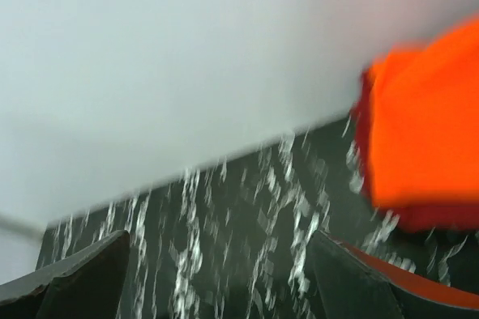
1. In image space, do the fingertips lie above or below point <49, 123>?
below
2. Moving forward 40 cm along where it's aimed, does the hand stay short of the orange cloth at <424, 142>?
nope
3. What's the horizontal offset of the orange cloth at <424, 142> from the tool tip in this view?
22.9 cm to the right
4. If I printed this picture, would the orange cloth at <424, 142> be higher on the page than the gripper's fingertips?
yep
